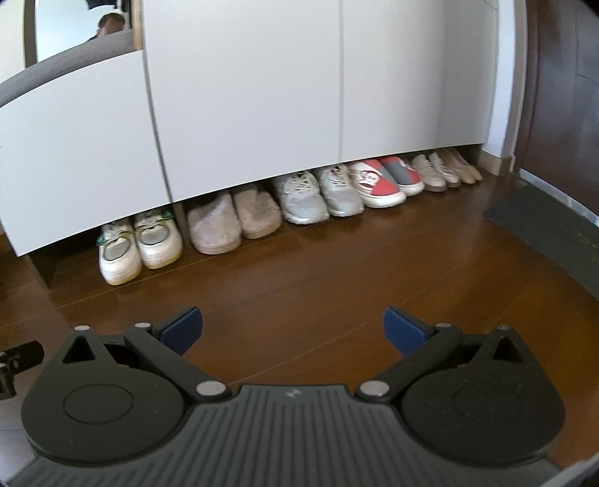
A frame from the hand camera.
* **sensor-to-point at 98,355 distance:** 61 mm
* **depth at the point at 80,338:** 67 mm
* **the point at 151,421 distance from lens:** 43 mm
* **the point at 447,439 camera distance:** 40 mm
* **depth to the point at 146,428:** 41 mm
